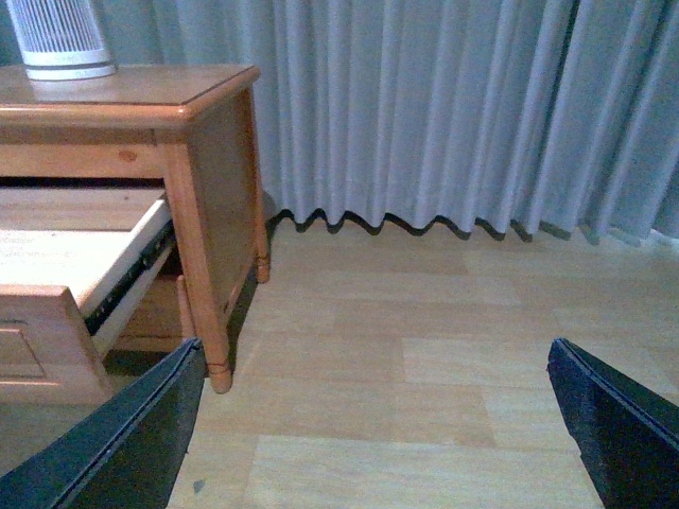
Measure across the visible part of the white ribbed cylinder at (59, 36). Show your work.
Real size ≈ 12.0 cm
Opposite edges: (20, 47), (99, 26)
Apparent size = √((99 - 20)² + (47 - 26)²) = 82 px
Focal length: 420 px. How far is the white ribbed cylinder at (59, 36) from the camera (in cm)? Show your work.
Depth = focal length × real size / apparent size = 420 × 12.0 / 82 = 61.5 cm
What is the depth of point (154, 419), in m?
0.08
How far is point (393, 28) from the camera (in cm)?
95.2
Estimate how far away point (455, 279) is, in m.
1.10
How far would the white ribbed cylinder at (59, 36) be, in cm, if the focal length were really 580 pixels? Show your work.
Depth = focal length × real size / apparent size = 580 × 12.0 / 82 = 84.9 cm
